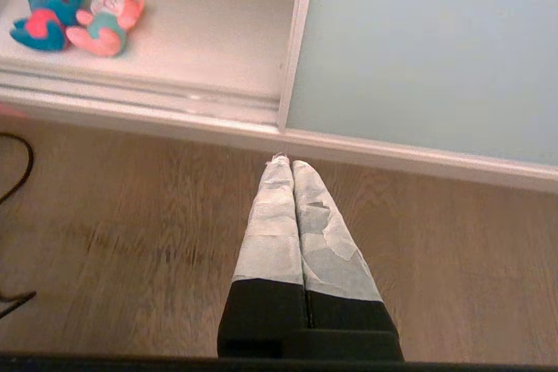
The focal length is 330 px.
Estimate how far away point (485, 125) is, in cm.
63.6
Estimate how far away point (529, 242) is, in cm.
76.1
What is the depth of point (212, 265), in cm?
71.1
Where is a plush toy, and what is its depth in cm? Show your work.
Position in the image: (40, 30)
Opposite edges: (14, 25), (73, 25)
Span in pixels = 73 - 14 = 59 px
Actual span ≈ 14.0 cm
Depth = focal length × actual span / span in pixels = 330 × 14.0 / 59 = 78.3 cm
